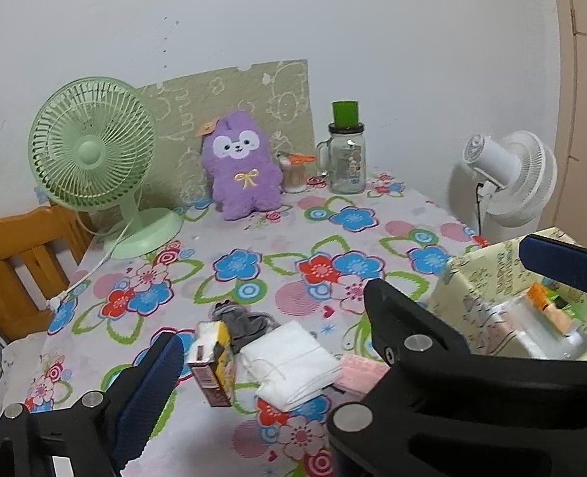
Prompt: How far off is the spot at (x=422, y=32) from whoever took this picture (millimetres)? No need to be exact. Leave out the unit.
Response: 634

Prompt: How far is the spot at (x=170, y=82) to the spot at (x=550, y=152) (millimetres)? No need to be exact. Leave out the unit.
Response: 960

Prompt: What's the distance from my viewpoint to the spot at (x=550, y=152) (millimetres)? No need to be exact. Leave out the unit.
Response: 605

Prompt: How far back from the lens is the spot at (x=170, y=82) (millimetres)? No need to be exact. Leave out the unit.
Response: 556

Prompt: I'd like the distance from the camera to the spot at (x=475, y=158). Answer in millimetres. No need to be exact. Leave out the unit.
Response: 688

